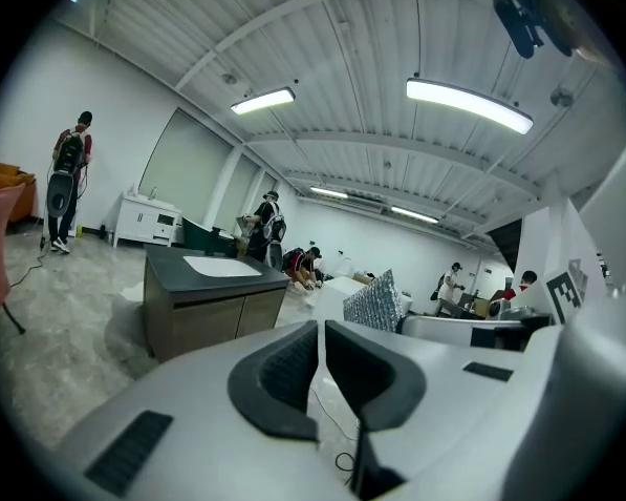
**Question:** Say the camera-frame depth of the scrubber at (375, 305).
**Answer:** approx. 0.14 m

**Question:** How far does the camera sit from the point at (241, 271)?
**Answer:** approx. 0.90 m

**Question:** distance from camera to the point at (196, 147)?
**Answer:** approx. 2.40 m

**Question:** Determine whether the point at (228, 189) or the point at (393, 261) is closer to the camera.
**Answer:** the point at (228, 189)

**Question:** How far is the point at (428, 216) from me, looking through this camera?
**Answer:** approx. 3.09 m

